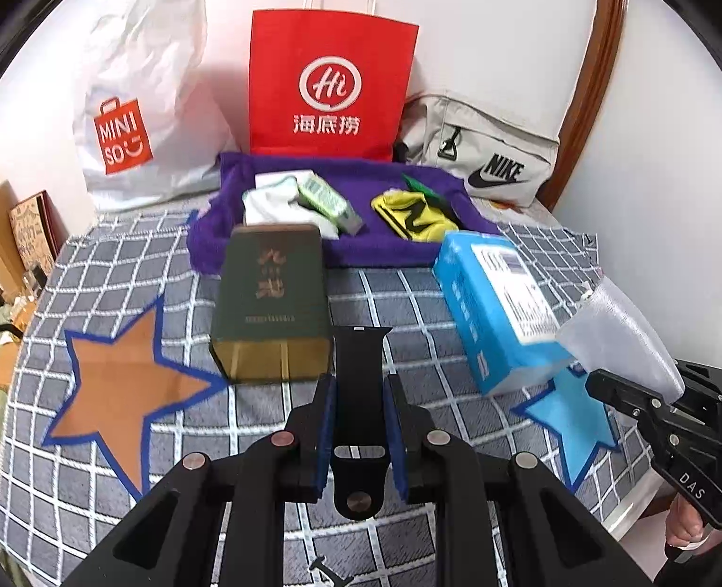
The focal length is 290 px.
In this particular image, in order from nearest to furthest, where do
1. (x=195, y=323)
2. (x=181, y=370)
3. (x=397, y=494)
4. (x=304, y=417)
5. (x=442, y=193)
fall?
(x=304, y=417) → (x=397, y=494) → (x=181, y=370) → (x=195, y=323) → (x=442, y=193)

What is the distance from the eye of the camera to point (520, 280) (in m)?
0.250

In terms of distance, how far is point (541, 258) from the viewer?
15.85 inches

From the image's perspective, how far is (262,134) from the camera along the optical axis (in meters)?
0.368

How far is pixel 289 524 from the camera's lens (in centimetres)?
13.8

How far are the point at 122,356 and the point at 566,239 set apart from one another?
2.310ft

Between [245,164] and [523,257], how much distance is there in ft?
1.378

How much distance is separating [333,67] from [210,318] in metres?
0.351

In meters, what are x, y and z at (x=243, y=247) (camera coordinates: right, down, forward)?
(-0.092, -0.037, 0.213)

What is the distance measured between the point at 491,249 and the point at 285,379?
227 mm

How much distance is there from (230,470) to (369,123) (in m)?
0.442

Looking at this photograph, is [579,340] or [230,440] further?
[230,440]

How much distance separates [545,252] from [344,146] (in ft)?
1.204

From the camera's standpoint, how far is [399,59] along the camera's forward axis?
312mm

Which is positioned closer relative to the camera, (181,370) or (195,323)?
(181,370)

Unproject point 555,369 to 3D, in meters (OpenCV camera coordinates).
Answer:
(0.178, 0.067, 0.215)

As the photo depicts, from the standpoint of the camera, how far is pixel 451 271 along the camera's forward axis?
0.275m

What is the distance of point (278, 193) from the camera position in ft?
0.903

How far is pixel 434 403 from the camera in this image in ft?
0.709

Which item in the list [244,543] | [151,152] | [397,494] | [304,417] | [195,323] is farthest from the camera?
[151,152]

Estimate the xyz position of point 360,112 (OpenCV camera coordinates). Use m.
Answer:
(0.000, -0.266, 0.367)

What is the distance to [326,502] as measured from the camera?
0.153 meters

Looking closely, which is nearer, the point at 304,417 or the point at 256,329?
the point at 304,417
